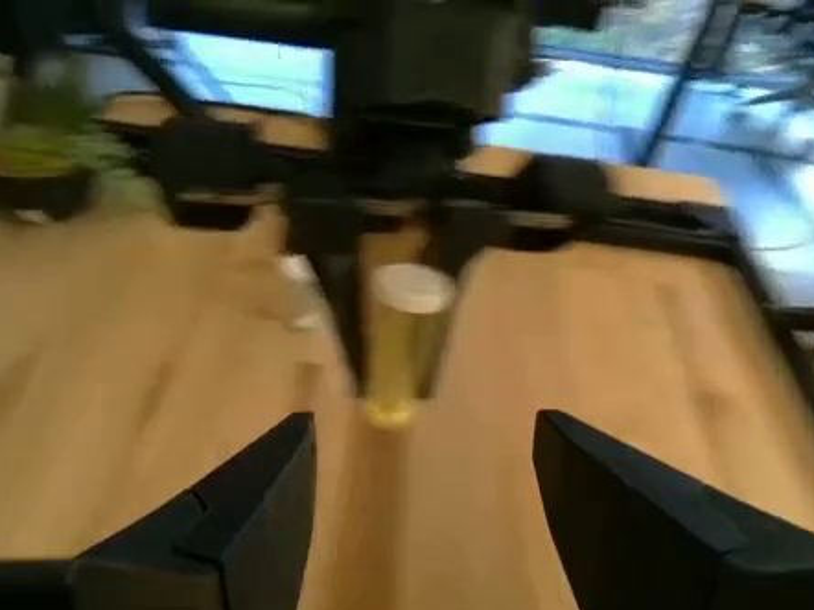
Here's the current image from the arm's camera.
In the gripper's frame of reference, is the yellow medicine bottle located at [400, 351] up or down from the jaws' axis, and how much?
down by 2.7 cm
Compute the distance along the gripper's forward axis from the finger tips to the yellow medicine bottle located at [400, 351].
10.7 cm
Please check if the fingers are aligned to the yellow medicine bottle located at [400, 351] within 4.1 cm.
yes
